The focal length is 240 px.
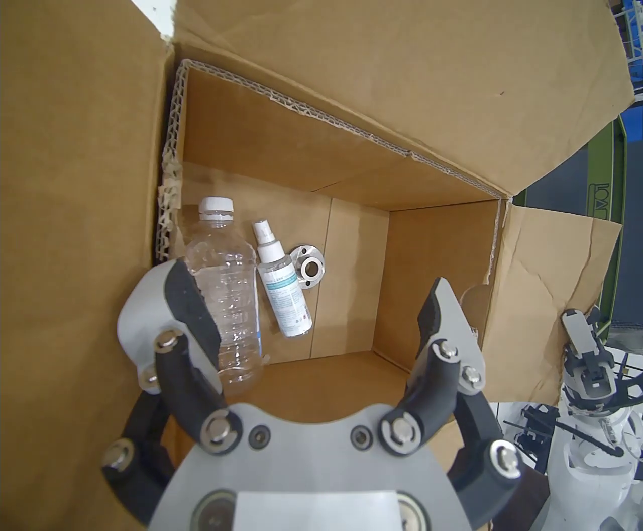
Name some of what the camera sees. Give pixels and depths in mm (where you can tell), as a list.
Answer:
- ribbed clear plastic bottle [228,282]
- slim white spray bottle [284,286]: 261 mm
- round metal flange [310,266]: 293 mm

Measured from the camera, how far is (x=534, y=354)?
0.27 meters

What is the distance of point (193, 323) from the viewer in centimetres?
9.3

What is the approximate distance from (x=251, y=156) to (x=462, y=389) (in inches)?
8.33

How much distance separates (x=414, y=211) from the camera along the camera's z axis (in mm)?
331

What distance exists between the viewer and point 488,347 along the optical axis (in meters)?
0.26

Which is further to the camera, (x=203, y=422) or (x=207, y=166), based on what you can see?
(x=207, y=166)

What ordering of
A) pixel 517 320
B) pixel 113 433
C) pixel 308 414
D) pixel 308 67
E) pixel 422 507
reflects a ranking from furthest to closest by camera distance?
pixel 517 320 > pixel 308 414 > pixel 308 67 > pixel 113 433 > pixel 422 507

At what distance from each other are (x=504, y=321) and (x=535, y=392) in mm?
124

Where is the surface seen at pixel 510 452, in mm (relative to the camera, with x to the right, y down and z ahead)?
(55, 51, 61)

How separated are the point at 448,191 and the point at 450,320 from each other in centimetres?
19.8

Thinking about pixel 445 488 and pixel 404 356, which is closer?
pixel 445 488

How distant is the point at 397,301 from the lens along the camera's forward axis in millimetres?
349

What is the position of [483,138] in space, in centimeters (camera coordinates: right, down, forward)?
(12.8, -9.7, 17.2)

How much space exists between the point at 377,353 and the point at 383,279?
0.373 feet

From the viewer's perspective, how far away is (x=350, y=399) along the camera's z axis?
0.26m

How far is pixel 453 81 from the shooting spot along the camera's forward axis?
130 mm

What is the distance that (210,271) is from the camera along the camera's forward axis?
20.8cm
